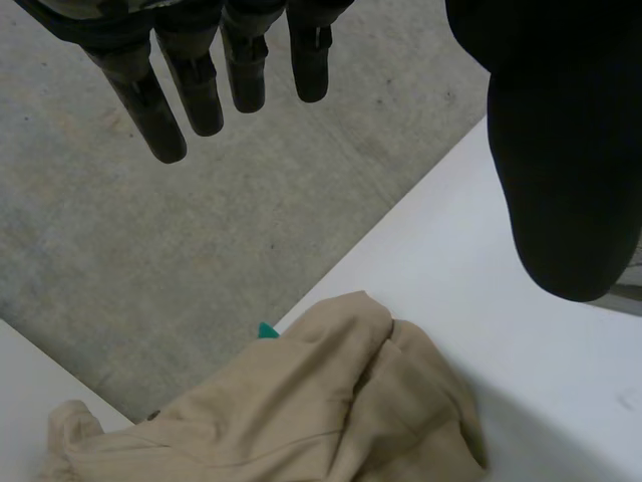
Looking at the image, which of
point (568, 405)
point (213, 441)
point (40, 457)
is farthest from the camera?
point (40, 457)

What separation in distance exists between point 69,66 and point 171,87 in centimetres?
14.2

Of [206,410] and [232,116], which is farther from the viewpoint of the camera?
[232,116]

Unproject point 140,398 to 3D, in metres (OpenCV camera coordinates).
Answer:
(-0.295, 0.251, 0.638)

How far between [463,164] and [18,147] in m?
0.659

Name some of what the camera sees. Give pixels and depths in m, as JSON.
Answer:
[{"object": "beige trousers", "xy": [321, 412], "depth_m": 0.288}]

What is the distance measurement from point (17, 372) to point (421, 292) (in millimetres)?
543

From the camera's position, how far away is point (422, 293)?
1.283 feet

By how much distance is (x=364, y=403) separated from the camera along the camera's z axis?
11.33 inches

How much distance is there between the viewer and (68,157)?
1.909 feet

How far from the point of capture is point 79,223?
1.948ft

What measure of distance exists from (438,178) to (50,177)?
0.597 metres

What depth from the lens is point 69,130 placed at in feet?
1.900

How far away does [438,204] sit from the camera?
0.547 m

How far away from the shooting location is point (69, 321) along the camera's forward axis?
0.603 metres

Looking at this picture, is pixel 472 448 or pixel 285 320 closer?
pixel 472 448

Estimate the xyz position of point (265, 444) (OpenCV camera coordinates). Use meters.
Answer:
(-0.041, 0.145, 0.283)

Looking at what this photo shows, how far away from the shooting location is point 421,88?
70.4cm
